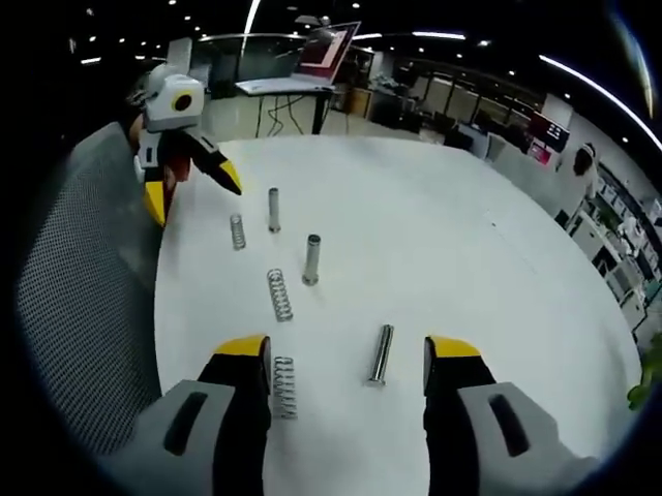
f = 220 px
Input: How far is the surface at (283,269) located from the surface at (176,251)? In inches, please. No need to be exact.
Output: 6 in.
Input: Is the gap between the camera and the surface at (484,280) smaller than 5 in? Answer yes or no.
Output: No.
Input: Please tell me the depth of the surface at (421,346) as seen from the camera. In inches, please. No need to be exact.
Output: 7 in.
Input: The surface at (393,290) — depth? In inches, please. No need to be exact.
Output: 9 in.
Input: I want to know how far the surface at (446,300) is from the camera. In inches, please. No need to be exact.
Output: 9 in.
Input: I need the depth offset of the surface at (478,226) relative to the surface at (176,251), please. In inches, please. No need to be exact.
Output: 7 in.
